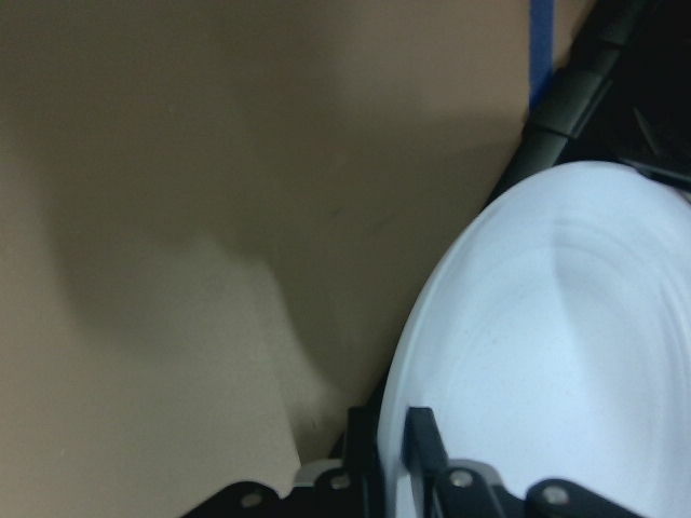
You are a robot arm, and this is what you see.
The distance from the camera to point (637, 136) is 17.3cm.
The distance of point (213, 297) from point (266, 152) is about 5.4cm.
The distance between the camera and point (455, 352) comes out to 16.4cm.
Along the camera's viewing axis, point (213, 297) is 17.6cm out.
